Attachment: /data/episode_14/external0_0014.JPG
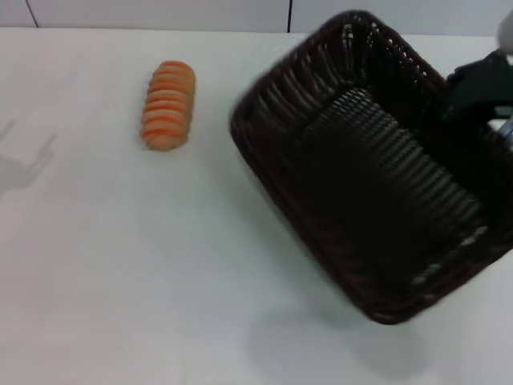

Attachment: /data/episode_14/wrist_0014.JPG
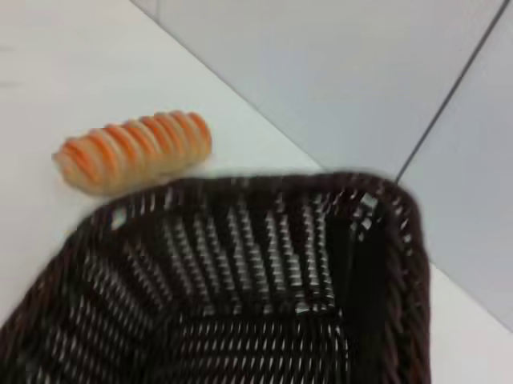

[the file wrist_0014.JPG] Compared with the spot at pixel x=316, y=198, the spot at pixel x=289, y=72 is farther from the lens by 15cm.
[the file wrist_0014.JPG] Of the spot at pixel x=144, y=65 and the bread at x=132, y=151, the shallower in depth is the bread at x=132, y=151.
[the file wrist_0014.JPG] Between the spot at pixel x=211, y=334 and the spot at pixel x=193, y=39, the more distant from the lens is the spot at pixel x=193, y=39.
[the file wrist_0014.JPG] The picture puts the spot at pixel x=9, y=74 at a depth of 51cm.
